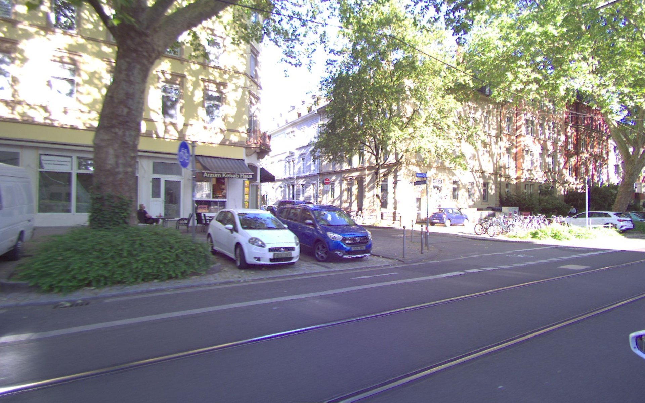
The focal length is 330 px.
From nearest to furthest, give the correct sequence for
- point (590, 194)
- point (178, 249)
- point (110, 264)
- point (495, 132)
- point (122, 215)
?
1. point (110, 264)
2. point (178, 249)
3. point (122, 215)
4. point (495, 132)
5. point (590, 194)

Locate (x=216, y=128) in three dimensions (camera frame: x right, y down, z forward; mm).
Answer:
(-6520, -4373, 19957)

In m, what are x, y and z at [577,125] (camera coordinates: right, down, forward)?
(34.24, -10.22, 44.88)

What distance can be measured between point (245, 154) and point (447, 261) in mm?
15343

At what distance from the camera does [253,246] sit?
8.25 metres

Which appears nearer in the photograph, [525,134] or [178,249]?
[178,249]

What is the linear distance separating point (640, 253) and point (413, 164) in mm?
18876

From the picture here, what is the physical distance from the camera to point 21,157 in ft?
50.2

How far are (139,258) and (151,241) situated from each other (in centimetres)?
50

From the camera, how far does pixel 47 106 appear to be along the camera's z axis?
15803mm

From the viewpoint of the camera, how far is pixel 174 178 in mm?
18827

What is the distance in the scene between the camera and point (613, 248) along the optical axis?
12486mm

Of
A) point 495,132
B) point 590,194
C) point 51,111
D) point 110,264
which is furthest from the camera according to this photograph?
point 590,194

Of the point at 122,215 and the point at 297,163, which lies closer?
the point at 122,215

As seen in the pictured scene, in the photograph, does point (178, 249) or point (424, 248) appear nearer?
point (178, 249)

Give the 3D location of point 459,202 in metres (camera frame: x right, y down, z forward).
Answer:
(13.08, -0.17, 32.28)

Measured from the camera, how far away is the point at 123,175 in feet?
26.3

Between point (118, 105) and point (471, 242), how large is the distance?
14.1 m

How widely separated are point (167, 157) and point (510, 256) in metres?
17.3

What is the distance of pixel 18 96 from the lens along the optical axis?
15.3 metres

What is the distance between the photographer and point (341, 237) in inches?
383

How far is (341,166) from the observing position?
35.3m

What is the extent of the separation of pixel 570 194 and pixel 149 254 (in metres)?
48.9
